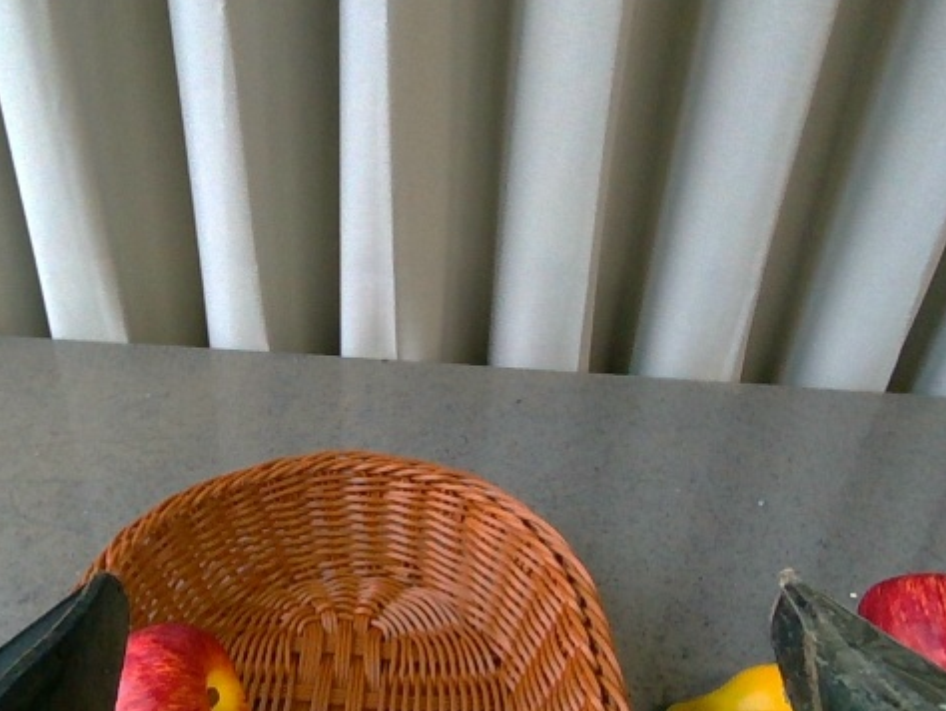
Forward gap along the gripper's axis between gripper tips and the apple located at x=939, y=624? 18.3 cm
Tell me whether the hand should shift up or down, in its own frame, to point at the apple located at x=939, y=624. Down
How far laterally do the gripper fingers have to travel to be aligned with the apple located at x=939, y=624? Right: 24.4 cm
